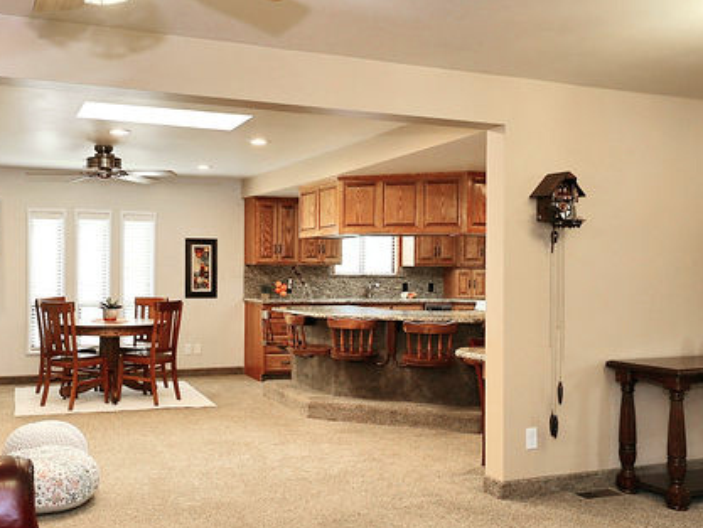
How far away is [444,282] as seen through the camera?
9635 mm

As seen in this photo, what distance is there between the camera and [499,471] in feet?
14.4

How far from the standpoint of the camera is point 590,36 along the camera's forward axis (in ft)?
12.0

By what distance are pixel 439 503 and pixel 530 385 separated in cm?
87

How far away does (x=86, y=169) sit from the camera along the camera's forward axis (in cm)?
709

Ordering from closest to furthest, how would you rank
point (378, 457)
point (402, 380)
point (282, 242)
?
point (378, 457)
point (402, 380)
point (282, 242)

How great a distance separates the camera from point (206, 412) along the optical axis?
6.70 meters

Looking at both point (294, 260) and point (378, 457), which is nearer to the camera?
point (378, 457)

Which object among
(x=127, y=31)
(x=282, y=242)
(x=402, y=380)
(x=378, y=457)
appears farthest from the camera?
(x=282, y=242)

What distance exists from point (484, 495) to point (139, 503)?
1979 mm

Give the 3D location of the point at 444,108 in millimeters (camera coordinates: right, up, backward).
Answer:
(475, 825, -4199)

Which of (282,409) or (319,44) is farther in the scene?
(282,409)

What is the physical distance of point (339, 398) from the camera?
6.68 m

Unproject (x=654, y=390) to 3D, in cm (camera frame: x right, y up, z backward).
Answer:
(186, -81, -490)

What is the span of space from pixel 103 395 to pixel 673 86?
5579 mm

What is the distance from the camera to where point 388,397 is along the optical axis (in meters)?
6.49

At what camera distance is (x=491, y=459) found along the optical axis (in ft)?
14.8

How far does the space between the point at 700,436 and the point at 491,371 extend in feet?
5.23

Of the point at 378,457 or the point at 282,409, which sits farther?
the point at 282,409

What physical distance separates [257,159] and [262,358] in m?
2.51

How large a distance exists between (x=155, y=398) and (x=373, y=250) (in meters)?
3.77

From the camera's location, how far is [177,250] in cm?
890

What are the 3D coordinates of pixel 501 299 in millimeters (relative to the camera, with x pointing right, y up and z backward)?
(831, -215, -4414)
